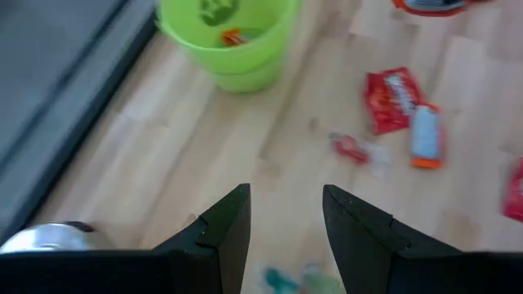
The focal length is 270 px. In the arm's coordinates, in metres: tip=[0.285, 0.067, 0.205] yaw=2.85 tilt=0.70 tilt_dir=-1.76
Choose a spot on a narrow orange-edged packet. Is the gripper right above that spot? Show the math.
Narrow orange-edged packet: pixel (427, 131)
Where the gripper would land: (290, 227)
Offset right in the picture ≈ 0.164 m
Offset up in the picture ≈ 0.104 m
Picture right, in the arm's axes = (cos(yaw), sin(yaw)) = (cos(2.85), sin(2.85)) = (-0.958, 0.287)
Picture up, in the arm's axes = (-sin(yaw), cos(yaw)) = (-0.287, -0.958)
Move = offset right × picture right + offset up × picture up = 0.164 × (-0.958, 0.287) + 0.104 × (-0.287, -0.958) = (-0.187, -0.053) m
Target = tip + move = (0.285, 0.067) + (-0.187, -0.053) = (0.098, 0.014) m
Distance to move = √((-0.187)² + (-0.053)²) = 0.194 m
Lined up (within 0.02 m)? 0.194 ≥ 0.02, so no
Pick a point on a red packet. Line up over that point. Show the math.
Red packet: pixel (393, 93)
Where the gripper would land: (290, 227)
Offset right in the picture ≈ 0.137 m
Offset up in the picture ≈ 0.161 m
Picture right, in the arm's axes = (cos(yaw), sin(yaw)) = (cos(2.85), sin(2.85)) = (-0.958, 0.287)
Picture up, in the arm's axes = (-sin(yaw), cos(yaw)) = (-0.287, -0.958)
Move = offset right × picture right + offset up × picture up = 0.137 × (-0.958, 0.287) + 0.161 × (-0.287, -0.958) = (-0.177, -0.115) m
Target = tip + move = (0.285, 0.067) + (-0.177, -0.115) = (0.108, -0.048) m
Distance to move = √((-0.177)² + (-0.115)²) = 0.211 m
Already lined up (within 0.02 m)? 0.211 ≥ 0.02, so no
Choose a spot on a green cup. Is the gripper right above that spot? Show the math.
Green cup: pixel (243, 65)
Where the gripper would land: (290, 227)
Offset right in the picture ≈ -0.042 m
Offset up in the picture ≈ 0.157 m
Picture right, in the arm's axes = (cos(yaw), sin(yaw)) = (cos(2.85), sin(2.85)) = (-0.958, 0.287)
Picture up, in the arm's axes = (-sin(yaw), cos(yaw)) = (-0.287, -0.958)
Move = offset right × picture right + offset up × picture up = -0.042 × (-0.958, 0.287) + 0.157 × (-0.287, -0.958) = (-0.005, -0.162) m
Target = tip + move = (0.285, 0.067) + (-0.005, -0.162) = (0.280, -0.095) m
Distance to move = √((-0.005)² + (-0.162)²) = 0.162 m
Lined up (within 0.02 m)? 0.162 ≥ 0.02, so no
